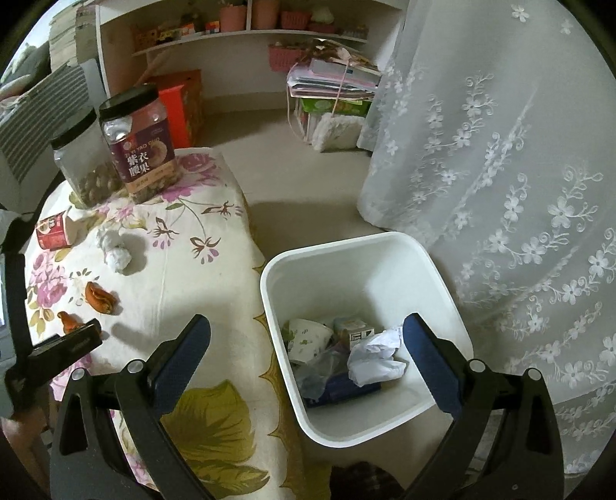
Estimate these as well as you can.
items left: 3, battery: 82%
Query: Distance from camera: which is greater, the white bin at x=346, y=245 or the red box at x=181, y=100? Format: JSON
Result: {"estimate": "red box"}
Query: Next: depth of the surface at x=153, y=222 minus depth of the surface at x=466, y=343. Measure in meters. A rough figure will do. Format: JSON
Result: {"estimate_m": 0.05}
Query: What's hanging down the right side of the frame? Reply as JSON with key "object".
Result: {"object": "sheer white curtain with floral embroidery"}
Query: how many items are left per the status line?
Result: 3 items
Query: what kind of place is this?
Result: a room in a home
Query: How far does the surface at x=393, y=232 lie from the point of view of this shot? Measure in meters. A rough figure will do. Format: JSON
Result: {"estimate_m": 0.31}
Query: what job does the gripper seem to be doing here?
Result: clearing trash off the table
